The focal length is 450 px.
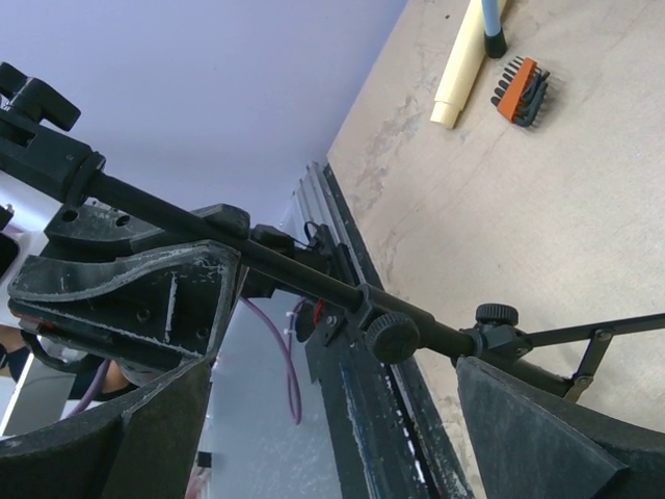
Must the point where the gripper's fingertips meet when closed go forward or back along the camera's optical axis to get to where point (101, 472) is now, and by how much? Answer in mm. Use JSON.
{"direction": "back", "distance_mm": 70}

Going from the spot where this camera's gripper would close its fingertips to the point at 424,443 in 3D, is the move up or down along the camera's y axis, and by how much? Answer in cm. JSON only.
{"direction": "down", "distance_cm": 12.6}

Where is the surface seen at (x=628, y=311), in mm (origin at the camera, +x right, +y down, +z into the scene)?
(173, 36, 258)

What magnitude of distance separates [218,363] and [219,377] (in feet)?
0.164

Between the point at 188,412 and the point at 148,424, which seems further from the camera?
the point at 188,412

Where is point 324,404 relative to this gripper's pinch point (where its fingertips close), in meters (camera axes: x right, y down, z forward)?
(-0.009, 0.144, 0.380)

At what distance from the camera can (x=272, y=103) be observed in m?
0.758

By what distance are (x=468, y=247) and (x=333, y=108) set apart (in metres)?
0.463

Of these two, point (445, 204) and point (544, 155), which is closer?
point (544, 155)

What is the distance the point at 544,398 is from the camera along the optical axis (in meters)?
0.096

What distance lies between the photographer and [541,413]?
0.085 meters

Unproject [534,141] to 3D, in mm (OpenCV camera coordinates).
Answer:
(165, -88, 366)

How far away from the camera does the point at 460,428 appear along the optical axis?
34.5 centimetres

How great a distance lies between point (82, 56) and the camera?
673 mm

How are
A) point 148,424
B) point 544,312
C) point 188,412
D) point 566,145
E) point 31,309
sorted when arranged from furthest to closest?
point 566,145
point 544,312
point 31,309
point 188,412
point 148,424

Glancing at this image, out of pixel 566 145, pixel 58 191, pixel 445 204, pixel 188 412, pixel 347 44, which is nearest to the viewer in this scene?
pixel 188 412

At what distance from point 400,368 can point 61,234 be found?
0.317 meters

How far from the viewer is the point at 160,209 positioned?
168mm

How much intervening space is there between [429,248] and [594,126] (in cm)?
18.2

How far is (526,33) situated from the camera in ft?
1.363

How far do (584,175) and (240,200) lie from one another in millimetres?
641

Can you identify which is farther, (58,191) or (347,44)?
(347,44)

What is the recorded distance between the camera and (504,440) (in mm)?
102

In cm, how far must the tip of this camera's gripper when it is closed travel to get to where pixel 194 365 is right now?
4.4

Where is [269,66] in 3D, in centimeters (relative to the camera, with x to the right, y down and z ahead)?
(-10.0, -29.3, 72.3)

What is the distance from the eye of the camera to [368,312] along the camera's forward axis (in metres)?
0.190

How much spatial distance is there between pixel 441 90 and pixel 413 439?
33.8 centimetres
